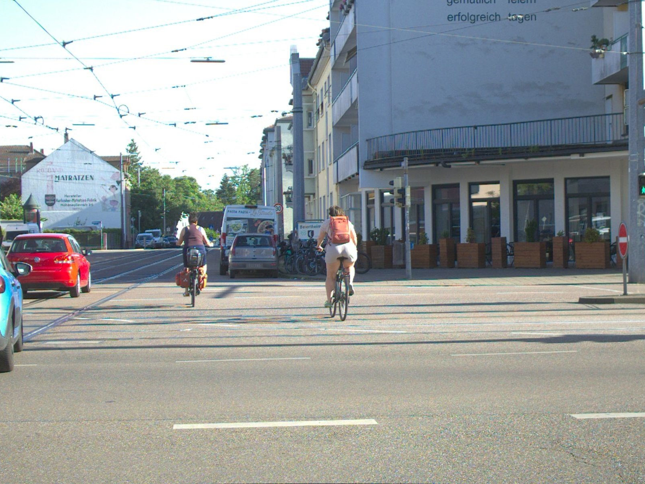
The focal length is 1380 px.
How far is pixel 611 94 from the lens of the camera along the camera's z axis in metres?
52.5

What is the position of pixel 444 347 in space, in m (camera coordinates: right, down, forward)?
(1.45, 1.24, 16.34)

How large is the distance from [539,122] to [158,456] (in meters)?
44.7

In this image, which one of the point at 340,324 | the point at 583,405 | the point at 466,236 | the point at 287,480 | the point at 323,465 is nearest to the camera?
the point at 287,480

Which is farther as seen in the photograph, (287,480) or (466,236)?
(466,236)

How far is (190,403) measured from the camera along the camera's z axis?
1164cm

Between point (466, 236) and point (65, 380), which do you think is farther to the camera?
point (466, 236)

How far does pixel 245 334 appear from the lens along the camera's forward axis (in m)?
18.4

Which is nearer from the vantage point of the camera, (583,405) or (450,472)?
(450,472)

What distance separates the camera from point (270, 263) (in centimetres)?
4424

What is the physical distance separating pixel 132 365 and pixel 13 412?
3.45m

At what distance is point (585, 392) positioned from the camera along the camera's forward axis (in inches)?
478

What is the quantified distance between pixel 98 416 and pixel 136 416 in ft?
0.99

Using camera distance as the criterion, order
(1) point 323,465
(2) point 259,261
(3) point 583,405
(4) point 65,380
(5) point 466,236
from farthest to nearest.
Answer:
(5) point 466,236
(2) point 259,261
(4) point 65,380
(3) point 583,405
(1) point 323,465

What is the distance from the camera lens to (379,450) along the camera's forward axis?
9122mm

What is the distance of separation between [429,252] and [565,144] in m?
8.14

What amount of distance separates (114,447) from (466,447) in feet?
7.77

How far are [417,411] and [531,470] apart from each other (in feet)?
8.89

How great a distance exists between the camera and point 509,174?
49059 mm

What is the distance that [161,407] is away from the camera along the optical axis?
1144cm

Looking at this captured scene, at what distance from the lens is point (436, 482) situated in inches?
315

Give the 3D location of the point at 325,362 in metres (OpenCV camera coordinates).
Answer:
(0.04, 1.28, 14.78)

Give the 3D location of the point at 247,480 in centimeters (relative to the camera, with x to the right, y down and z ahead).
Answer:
(-44, 137, 800)
